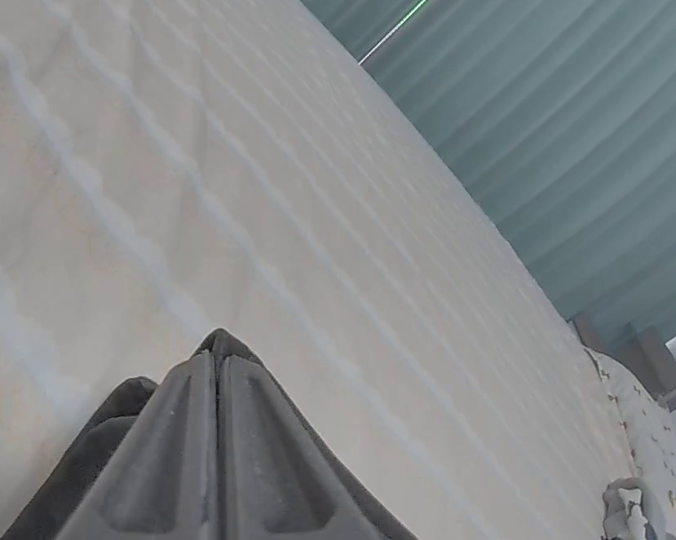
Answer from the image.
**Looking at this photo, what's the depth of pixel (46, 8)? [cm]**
Depth: 21.4 centimetres.

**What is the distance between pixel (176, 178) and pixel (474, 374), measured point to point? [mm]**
Around 382 millimetres.

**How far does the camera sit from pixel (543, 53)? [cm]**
126.6 centimetres, roughly.

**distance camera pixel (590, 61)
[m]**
It's about 1.247 metres away.

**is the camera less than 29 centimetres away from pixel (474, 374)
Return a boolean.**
False

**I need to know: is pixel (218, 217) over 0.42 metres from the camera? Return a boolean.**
False

